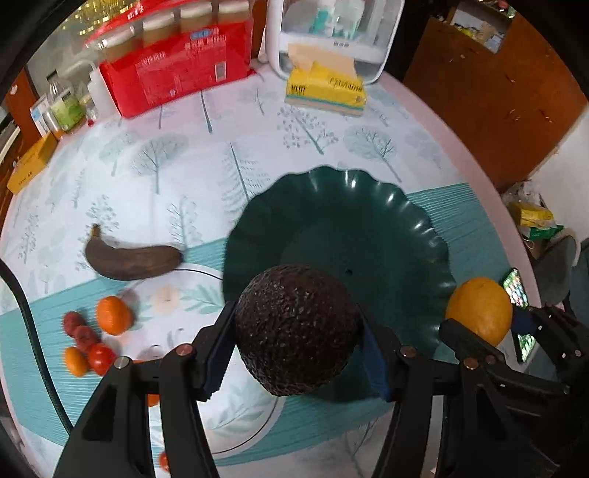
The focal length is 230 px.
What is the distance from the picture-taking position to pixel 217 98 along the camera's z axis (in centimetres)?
32.8

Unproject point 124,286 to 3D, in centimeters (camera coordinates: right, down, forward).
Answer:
(-18.2, 4.0, 19.2)

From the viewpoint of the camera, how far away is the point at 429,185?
0.29 metres

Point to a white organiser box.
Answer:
(331, 33)

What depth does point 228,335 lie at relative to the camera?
90 millimetres

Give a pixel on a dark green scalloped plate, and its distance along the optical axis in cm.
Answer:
(342, 205), 24.5 cm

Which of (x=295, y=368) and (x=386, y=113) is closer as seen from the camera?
(x=295, y=368)

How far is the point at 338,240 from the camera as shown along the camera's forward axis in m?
0.23

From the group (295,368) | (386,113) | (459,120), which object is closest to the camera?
(295,368)

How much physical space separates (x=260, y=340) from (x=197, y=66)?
442 millimetres

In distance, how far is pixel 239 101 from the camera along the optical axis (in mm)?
326

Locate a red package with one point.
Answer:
(180, 62)

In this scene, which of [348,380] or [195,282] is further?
[195,282]

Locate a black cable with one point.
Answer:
[26,313]

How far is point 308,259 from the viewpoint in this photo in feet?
0.72

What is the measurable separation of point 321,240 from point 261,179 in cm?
10.5

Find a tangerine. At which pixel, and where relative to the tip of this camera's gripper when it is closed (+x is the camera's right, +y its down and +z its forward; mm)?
(113,314), offset (-165, 25, 23)

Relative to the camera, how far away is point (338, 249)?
8.86 inches

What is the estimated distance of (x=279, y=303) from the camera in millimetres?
84

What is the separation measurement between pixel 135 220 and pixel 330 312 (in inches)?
9.98

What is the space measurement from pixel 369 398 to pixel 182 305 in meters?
0.20

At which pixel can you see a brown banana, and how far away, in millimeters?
(134, 259), 177 millimeters

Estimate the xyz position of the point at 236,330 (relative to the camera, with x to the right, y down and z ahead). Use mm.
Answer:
(-25, 36, 93)
